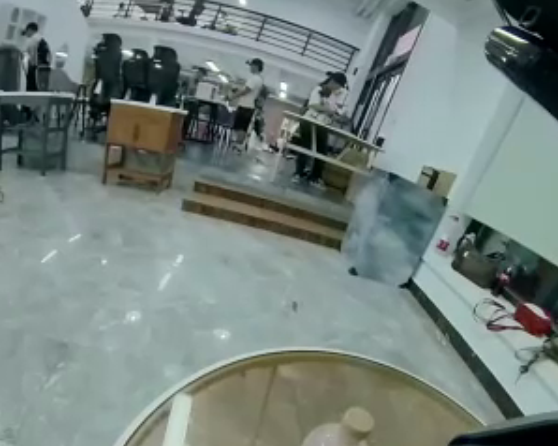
- How far back from the lens is the small container located at (x=345, y=428)?
- ~0.20m.
- For the log: distance between the point at (x=459, y=165) and the small container located at (x=345, y=428)?
- ~2.24m.
- What's the range from the camera to the point at (x=221, y=199)?
- ~2.59m.
- Check whether the distance from the camera to the point at (x=173, y=272) is below 0.9m. True or false?
- False.
- Estimate the camera's range to the point at (x=397, y=426).
- ~0.36m.
- Is the point at (x=536, y=105) more than 3.3m from where the picture was taken? True or false?
- False.
- What's the camera's distance to the point at (x=459, y=165)?
- ~1.93m.
